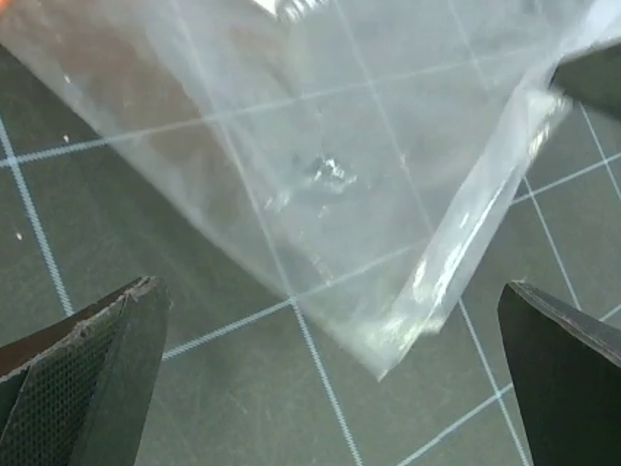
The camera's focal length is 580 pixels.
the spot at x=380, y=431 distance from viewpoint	315 millimeters
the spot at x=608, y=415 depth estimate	89 millimeters
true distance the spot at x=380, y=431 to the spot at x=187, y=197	164 millimeters
